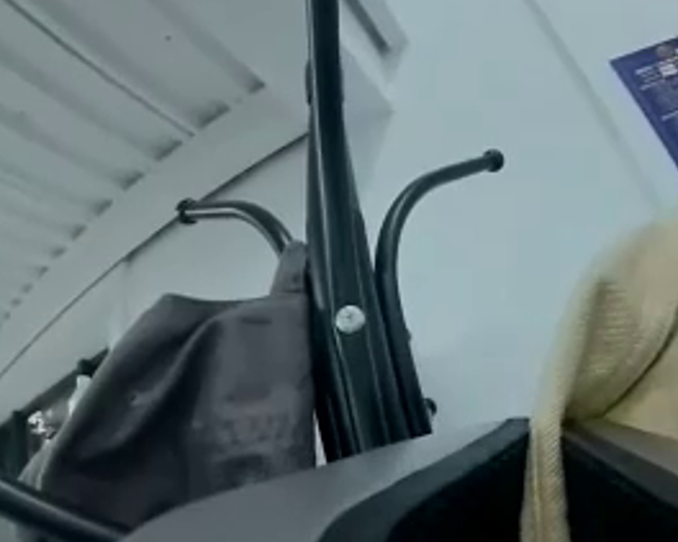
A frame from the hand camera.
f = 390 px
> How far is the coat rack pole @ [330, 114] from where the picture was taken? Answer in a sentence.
Seen from the camera, the coat rack pole @ [330, 114] lies at a depth of 18 cm.
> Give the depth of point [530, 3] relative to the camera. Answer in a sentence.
As far as I can tell, point [530, 3] is 93 cm from the camera.
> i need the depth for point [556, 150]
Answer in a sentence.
From where the picture was taken, point [556, 150] is about 77 cm away.
